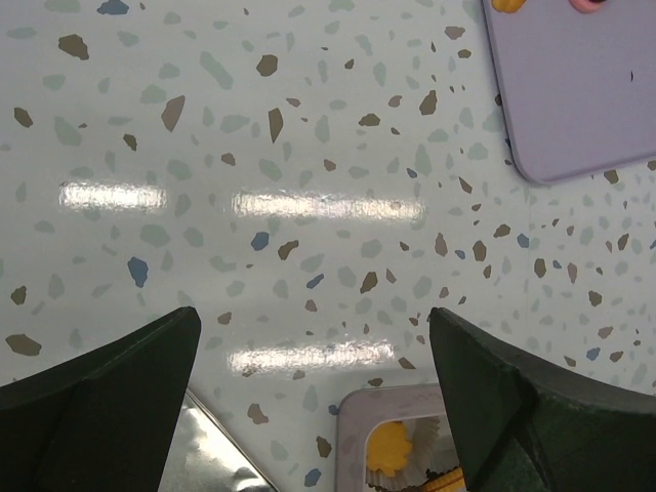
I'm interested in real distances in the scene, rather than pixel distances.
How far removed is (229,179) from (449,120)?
0.649 feet

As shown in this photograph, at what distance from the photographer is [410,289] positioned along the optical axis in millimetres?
343

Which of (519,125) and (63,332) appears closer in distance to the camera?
(63,332)

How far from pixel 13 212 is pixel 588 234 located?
1.603ft

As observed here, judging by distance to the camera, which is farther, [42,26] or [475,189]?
[475,189]

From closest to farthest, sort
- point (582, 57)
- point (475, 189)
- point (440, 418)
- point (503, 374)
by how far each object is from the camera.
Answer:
1. point (503, 374)
2. point (440, 418)
3. point (475, 189)
4. point (582, 57)

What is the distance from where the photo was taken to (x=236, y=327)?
0.302 m

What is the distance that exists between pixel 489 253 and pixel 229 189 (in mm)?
236

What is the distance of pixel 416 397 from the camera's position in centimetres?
32.0

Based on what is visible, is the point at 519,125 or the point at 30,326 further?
the point at 519,125

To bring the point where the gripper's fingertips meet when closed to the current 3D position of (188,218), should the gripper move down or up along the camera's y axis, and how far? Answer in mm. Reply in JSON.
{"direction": "up", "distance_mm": 47}

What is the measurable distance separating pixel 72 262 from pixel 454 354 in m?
0.263

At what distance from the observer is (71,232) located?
0.269 metres

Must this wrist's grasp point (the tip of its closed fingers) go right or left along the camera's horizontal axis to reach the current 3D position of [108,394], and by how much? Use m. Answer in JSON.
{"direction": "left", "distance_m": 0.041}

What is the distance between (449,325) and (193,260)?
21.9 centimetres

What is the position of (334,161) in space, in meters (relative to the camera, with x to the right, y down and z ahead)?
(0.000, -0.071, 0.322)

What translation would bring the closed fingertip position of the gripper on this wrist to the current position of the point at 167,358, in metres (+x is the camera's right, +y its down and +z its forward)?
(-0.041, 0.008, -0.030)

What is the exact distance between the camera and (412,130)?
0.341m

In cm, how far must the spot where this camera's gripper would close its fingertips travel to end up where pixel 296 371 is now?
18.4

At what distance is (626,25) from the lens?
40.4 centimetres

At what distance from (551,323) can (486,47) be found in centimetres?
26.8

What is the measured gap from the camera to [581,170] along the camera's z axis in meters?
0.392

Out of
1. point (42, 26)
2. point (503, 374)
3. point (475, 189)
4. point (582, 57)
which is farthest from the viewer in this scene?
point (582, 57)

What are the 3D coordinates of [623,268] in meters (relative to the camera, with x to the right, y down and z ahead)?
(0.303, 0.020, 0.415)

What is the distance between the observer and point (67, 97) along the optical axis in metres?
0.267

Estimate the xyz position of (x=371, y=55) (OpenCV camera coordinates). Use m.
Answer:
(0.031, -0.160, 0.329)

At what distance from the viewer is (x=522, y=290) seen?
1.239 feet
